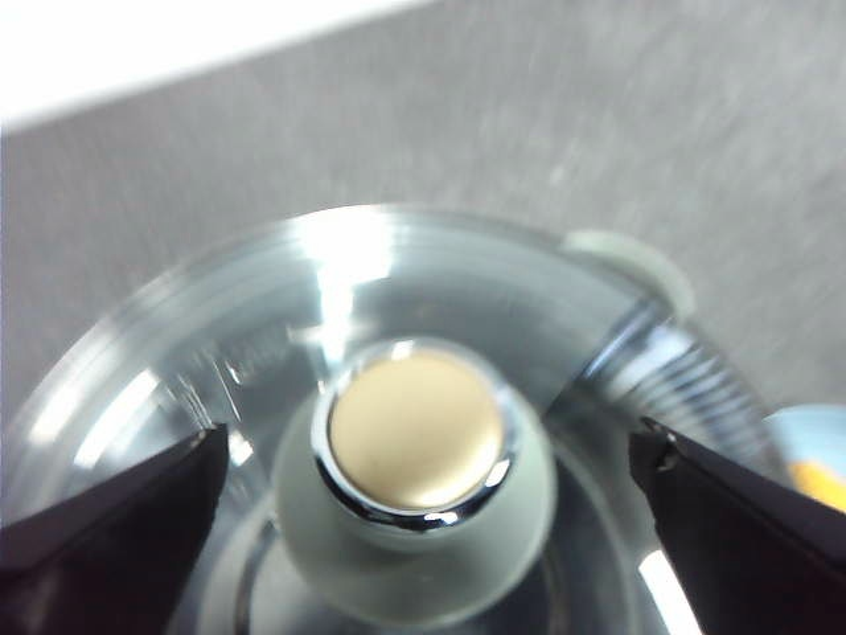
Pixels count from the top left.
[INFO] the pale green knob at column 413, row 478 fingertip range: 0.9 cm.
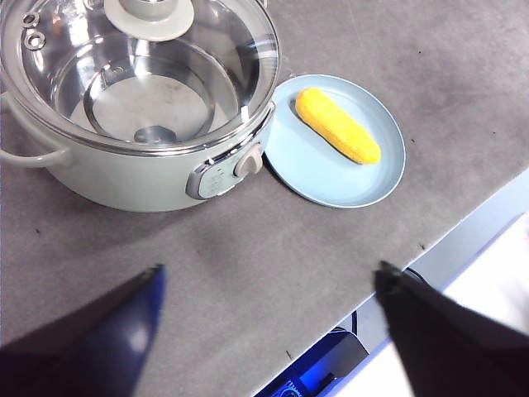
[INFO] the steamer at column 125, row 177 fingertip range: 22.8 cm.
